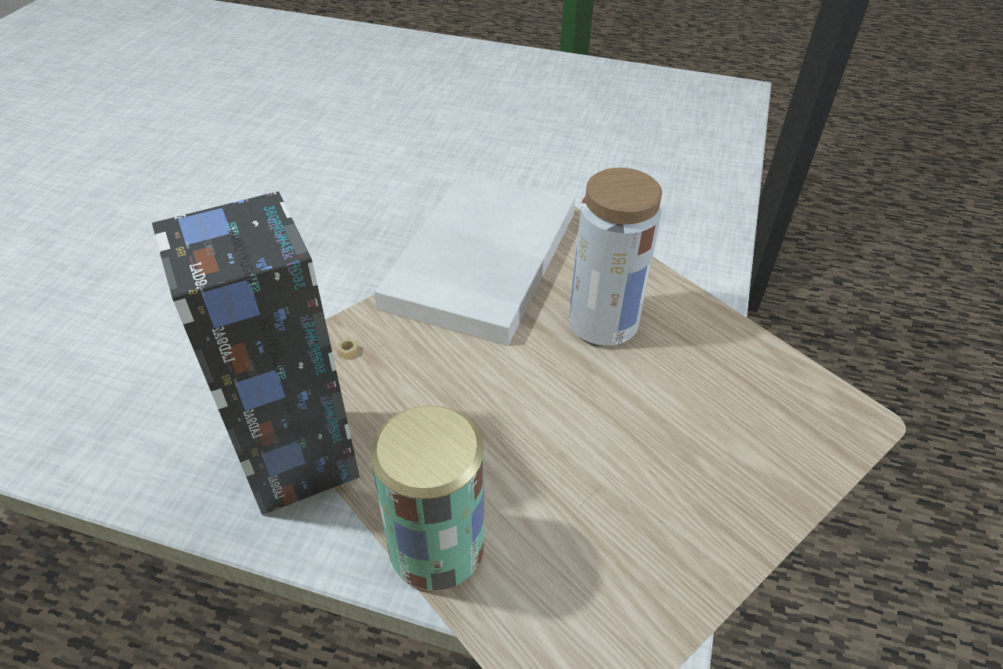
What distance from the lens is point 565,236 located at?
30.18 inches

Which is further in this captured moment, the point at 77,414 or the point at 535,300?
the point at 535,300

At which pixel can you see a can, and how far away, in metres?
[431,495], 0.413 metres

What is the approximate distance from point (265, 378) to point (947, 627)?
4.911ft

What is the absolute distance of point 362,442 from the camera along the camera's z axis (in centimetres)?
58.2

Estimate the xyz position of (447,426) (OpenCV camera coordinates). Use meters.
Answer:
(-0.032, 0.055, 0.442)

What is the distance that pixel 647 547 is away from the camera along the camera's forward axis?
1.714ft

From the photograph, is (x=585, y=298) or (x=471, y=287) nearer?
(x=585, y=298)

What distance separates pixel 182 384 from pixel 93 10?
0.831m

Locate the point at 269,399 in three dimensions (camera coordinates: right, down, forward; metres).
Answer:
(-0.144, 0.040, 0.462)

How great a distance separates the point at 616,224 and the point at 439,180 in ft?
1.071

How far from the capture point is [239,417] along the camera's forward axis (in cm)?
46.1

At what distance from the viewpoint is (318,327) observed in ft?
1.448

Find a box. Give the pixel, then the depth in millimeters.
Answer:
[478, 258], 705 millimeters

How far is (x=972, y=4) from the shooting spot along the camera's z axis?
11.595ft

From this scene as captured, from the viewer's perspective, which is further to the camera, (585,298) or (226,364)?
(585,298)

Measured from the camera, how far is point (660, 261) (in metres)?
0.742

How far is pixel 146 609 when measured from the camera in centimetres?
143.0

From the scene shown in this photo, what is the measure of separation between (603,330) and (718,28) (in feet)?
10.237
